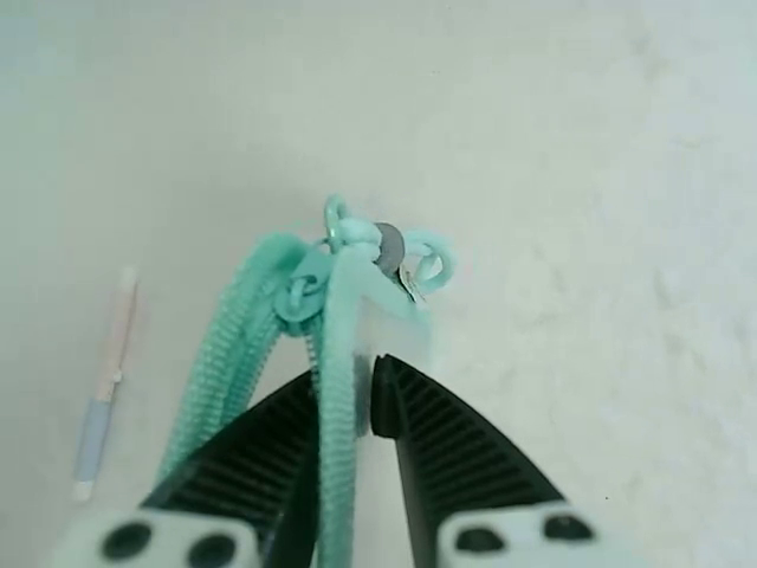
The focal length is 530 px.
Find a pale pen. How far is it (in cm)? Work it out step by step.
Location: (103, 379)
Opposite edges: (78, 499), (134, 269)
Size in the image = sqrt((134 - 78)**2 + (499 - 269)**2) = 237 px
Physical size ~ 13.8 cm
Distance from the camera = focal length * physical size / size in the image = 530 * 13.8 / 237 = 30.9 cm
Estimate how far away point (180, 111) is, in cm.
31.6
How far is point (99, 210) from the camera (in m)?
0.322
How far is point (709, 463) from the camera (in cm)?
25.6
